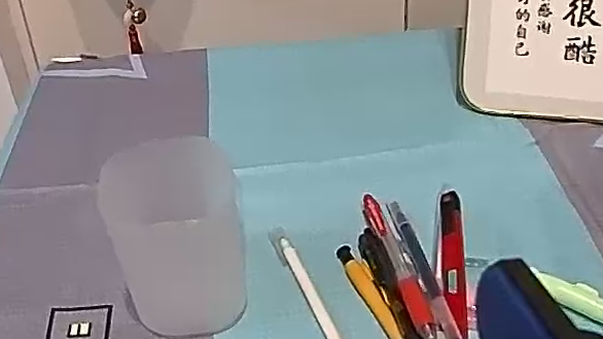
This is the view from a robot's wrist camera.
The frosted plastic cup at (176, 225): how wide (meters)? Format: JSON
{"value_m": 0.065}
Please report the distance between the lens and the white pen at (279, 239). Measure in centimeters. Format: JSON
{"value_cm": 40.4}
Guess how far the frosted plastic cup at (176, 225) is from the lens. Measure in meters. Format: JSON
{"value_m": 0.293}
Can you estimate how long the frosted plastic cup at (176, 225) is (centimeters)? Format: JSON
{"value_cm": 11.3}
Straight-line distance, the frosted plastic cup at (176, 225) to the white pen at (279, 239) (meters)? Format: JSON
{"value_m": 0.130}
